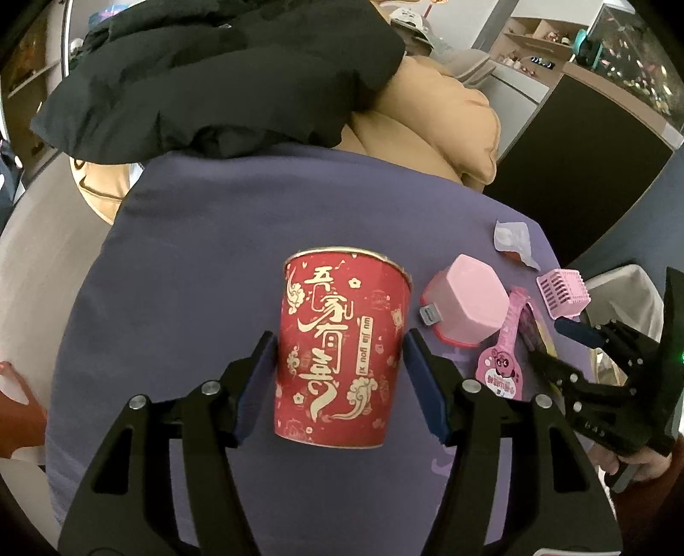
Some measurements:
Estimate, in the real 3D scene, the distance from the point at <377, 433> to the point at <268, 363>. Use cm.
~5.5cm

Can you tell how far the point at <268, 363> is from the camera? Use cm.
~10.2cm

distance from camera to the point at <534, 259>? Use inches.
~11.1in

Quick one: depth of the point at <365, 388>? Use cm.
~9.6cm

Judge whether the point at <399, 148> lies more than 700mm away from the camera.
no

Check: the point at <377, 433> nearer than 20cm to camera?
yes

